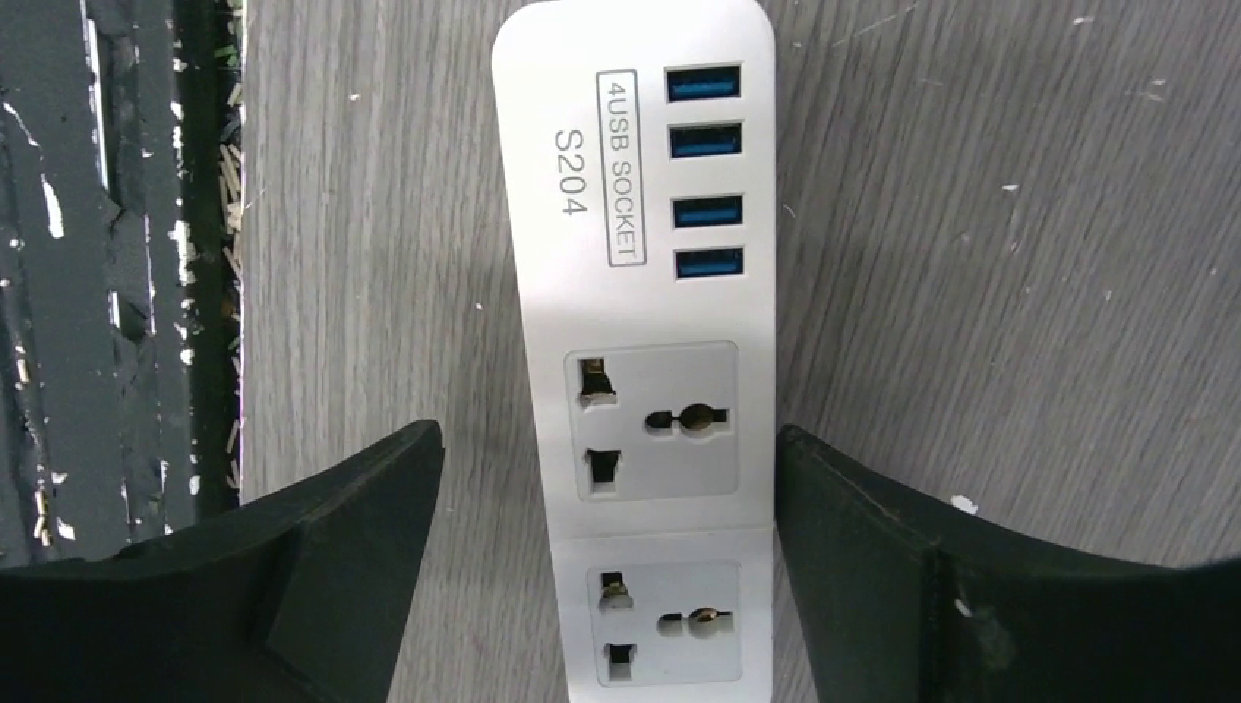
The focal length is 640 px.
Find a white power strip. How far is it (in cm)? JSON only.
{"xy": [635, 79], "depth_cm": 10.7}
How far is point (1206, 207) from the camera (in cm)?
14.1
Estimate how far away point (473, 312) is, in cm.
15.2
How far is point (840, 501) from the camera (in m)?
0.101
